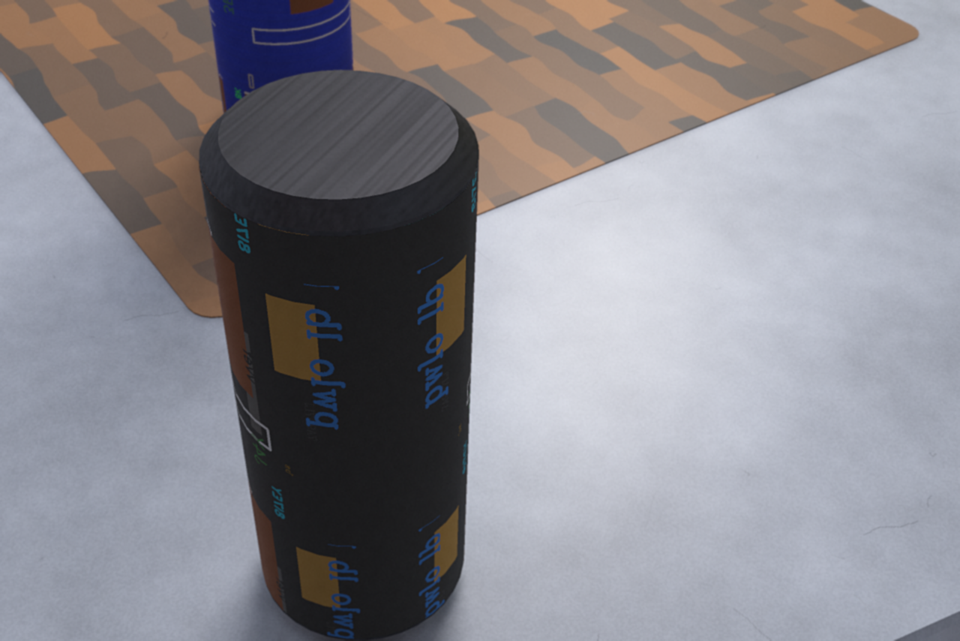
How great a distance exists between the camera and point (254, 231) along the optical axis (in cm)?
20.2

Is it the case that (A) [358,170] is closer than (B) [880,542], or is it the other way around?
(A) [358,170]

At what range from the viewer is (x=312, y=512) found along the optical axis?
25.0cm

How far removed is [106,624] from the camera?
0.287 metres

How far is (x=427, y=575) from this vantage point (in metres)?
0.274

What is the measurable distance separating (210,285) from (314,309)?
186 millimetres

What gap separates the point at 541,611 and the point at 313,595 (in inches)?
2.38

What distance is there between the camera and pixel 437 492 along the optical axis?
25.7 centimetres

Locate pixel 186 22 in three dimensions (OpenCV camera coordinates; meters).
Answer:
(-0.135, -0.137, 0.525)

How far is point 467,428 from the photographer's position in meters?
0.263

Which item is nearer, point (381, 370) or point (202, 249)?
point (381, 370)

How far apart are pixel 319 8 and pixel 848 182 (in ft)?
0.700

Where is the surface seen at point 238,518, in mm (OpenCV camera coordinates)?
(-66, 54, 313)

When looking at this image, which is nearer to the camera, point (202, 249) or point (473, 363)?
point (473, 363)

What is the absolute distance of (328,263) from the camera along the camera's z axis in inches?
7.96

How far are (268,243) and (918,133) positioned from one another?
1.167 ft

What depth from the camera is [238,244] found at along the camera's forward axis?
207mm
